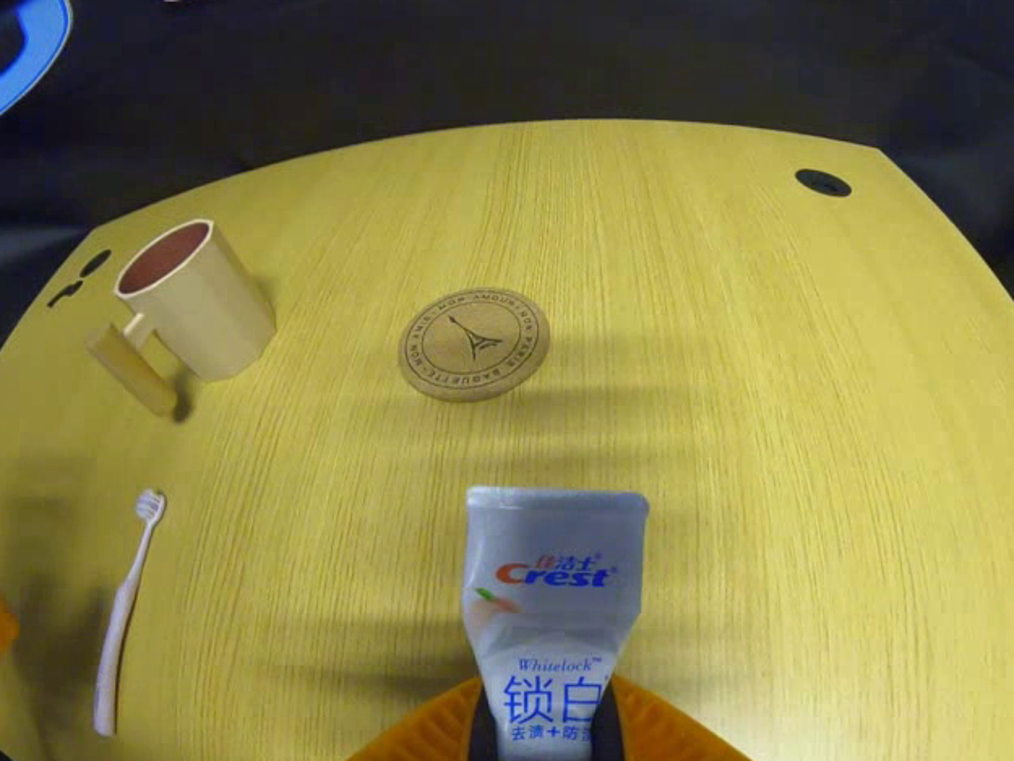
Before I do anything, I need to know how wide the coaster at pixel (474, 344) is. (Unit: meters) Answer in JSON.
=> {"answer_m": 0.090}
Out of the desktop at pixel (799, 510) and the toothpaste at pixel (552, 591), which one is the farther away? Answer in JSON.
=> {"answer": "desktop"}
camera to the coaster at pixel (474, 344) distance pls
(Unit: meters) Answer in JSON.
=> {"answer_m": 0.300}
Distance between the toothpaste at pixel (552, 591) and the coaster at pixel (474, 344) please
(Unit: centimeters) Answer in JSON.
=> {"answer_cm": 20.9}
